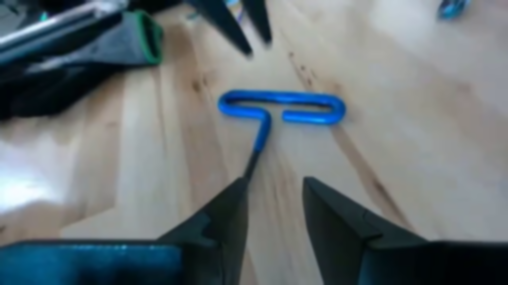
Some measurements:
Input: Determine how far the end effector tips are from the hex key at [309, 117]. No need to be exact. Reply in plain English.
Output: It measures 9 cm.
